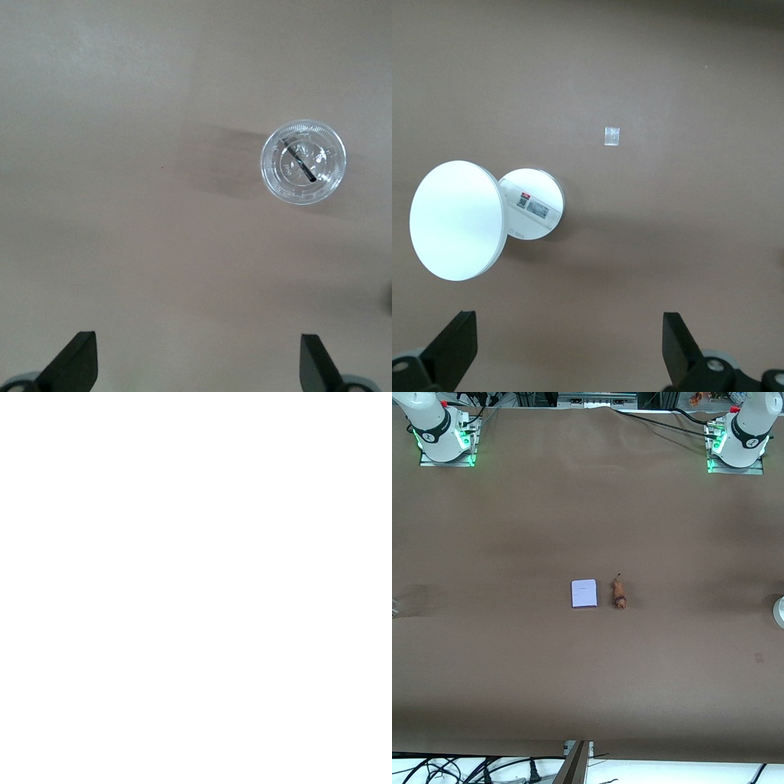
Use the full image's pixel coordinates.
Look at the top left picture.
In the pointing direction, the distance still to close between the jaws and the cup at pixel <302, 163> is 25.0 cm.
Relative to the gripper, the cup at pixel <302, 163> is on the right.
